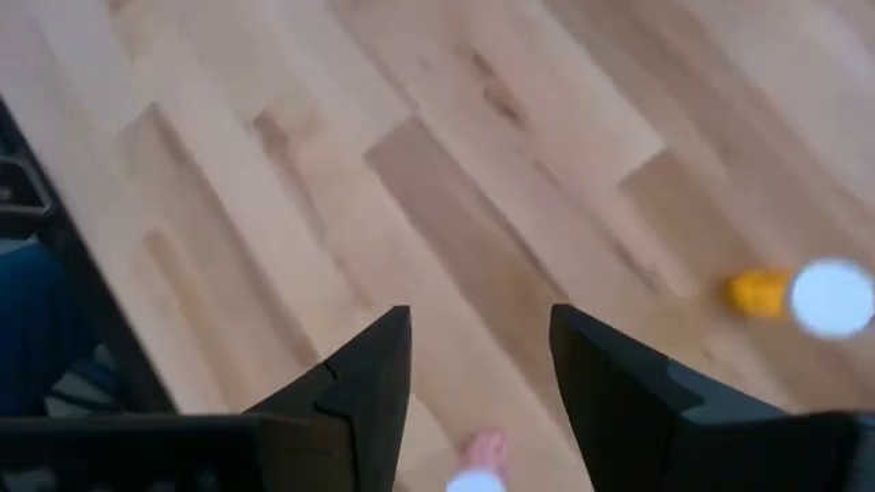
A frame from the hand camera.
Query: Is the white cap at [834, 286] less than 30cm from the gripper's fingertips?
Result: Yep
